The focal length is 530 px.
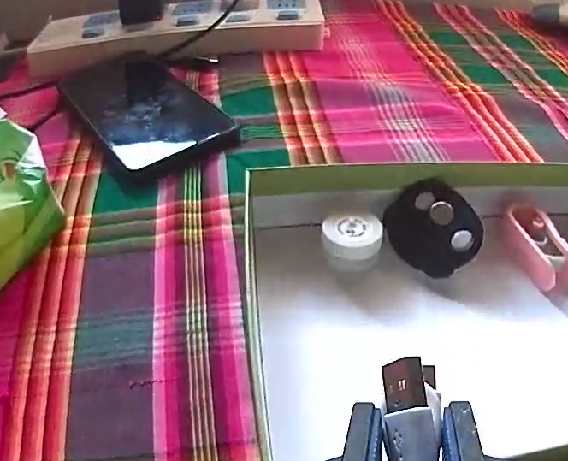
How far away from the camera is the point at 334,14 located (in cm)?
49.3

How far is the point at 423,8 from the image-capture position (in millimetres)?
516

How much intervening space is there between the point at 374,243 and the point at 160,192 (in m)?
0.126

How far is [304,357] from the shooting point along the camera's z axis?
20.2 centimetres

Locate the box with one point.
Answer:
(261, 353)

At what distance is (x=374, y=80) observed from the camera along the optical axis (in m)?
0.376

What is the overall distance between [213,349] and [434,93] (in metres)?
0.256

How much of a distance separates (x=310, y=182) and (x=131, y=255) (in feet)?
0.305

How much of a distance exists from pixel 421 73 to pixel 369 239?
0.741 feet

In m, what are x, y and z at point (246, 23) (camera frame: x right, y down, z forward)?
(-0.036, -0.167, 0.405)

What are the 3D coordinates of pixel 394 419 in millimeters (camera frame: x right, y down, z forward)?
(23, 42, 109)

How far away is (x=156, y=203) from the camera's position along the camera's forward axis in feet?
0.907

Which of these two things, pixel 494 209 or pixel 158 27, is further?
pixel 158 27

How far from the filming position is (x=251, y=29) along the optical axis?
1.326 ft

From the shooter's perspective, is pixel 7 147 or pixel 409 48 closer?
pixel 7 147

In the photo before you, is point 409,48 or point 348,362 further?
point 409,48

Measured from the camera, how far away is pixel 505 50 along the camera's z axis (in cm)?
44.7

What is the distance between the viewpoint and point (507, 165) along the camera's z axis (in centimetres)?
24.2

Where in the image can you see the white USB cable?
(408,430)
